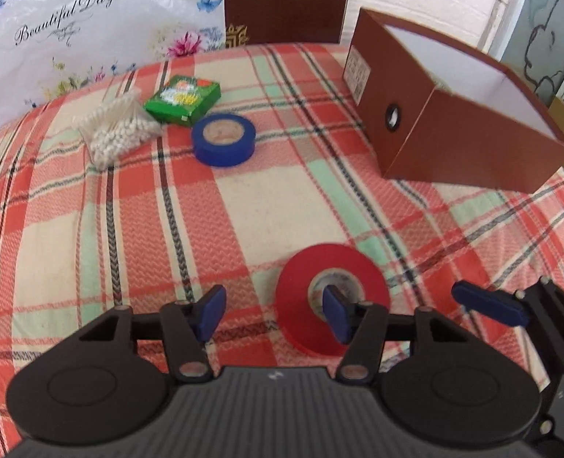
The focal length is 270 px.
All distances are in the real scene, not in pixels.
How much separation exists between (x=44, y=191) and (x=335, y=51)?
1.377 feet

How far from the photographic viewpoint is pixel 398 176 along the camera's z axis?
0.739 ft

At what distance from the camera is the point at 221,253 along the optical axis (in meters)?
0.17

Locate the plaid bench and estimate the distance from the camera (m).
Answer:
[135, 219], 0.180 m

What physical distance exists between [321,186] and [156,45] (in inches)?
12.76

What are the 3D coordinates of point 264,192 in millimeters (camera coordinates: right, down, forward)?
(-13, -27, 205)

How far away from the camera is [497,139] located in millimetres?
170

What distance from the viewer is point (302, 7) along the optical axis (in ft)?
1.05

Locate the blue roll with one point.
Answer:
(224, 138)

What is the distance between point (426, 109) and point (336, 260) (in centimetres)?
12.1

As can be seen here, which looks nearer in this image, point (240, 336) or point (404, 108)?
point (240, 336)

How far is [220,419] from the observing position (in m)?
0.04

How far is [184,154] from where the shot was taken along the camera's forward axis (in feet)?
0.72

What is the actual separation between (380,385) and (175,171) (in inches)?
8.15

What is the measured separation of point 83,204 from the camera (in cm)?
18.0

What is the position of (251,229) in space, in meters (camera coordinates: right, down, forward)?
(-0.021, 0.000, 0.187)

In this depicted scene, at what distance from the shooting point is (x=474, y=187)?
0.792 feet

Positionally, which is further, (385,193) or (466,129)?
(385,193)

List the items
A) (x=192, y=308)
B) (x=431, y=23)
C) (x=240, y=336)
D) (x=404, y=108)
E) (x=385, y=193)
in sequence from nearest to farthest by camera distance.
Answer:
(x=192, y=308), (x=240, y=336), (x=404, y=108), (x=385, y=193), (x=431, y=23)
